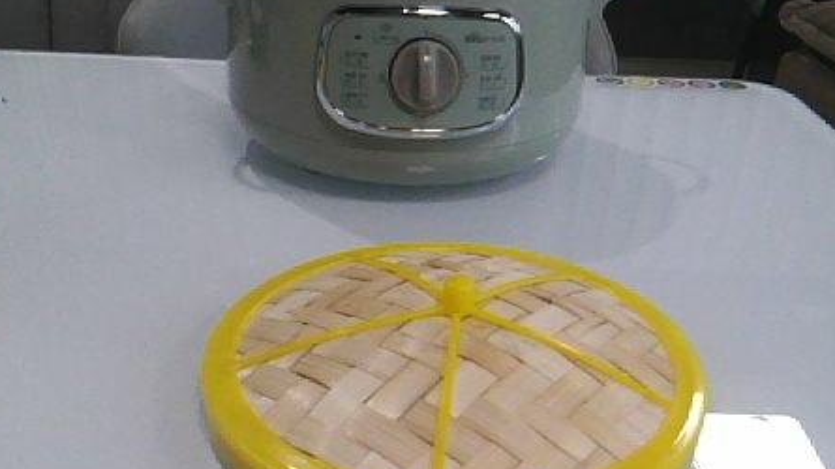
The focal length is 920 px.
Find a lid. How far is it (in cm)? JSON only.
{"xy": [432, 391], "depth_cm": 36.0}
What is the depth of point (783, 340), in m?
0.473
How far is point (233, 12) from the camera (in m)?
0.583
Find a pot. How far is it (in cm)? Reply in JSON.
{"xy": [406, 53], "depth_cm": 52.1}
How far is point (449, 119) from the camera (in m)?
0.543
